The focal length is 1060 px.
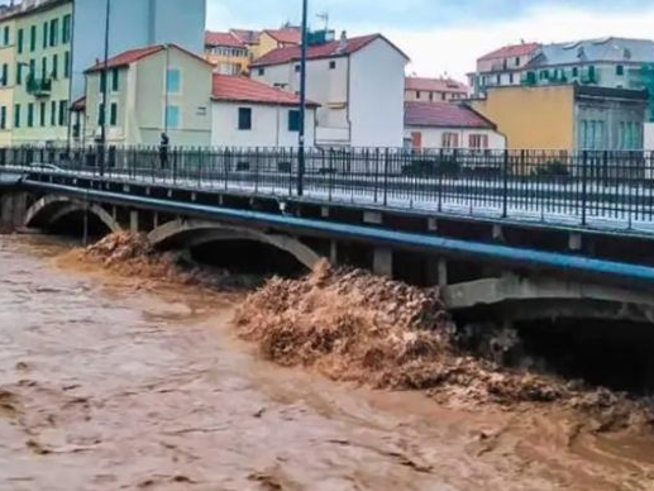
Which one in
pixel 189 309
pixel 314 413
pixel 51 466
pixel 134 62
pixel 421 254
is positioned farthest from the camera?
pixel 134 62

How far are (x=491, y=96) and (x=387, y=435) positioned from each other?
51707 mm

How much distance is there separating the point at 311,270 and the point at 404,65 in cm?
4135

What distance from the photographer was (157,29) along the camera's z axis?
206 feet

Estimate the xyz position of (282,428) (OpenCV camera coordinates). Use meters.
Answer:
(-0.55, 2.28, 13.13)

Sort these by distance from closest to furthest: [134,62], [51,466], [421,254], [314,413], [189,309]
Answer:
1. [51,466]
2. [314,413]
3. [421,254]
4. [189,309]
5. [134,62]

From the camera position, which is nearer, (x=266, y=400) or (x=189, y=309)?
(x=266, y=400)

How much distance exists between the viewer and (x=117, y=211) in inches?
1321

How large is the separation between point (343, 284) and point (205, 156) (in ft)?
37.5

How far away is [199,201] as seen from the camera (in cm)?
2713

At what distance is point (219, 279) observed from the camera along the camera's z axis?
27.7 m

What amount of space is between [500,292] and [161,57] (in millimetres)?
41235

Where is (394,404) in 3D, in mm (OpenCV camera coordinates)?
(915, 2168, 14427)

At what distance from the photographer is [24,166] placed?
149ft

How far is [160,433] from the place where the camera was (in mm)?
12687

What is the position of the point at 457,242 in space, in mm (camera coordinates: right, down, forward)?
(1992, -48, 16167)

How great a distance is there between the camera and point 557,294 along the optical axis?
14.3 meters

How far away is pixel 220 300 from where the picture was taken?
2460 centimetres

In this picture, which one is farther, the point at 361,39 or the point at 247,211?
the point at 361,39

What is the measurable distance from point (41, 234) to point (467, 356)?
98.5ft

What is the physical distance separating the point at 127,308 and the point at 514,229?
10.7m

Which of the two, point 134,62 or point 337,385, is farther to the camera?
point 134,62

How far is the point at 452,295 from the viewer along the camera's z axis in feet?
54.5
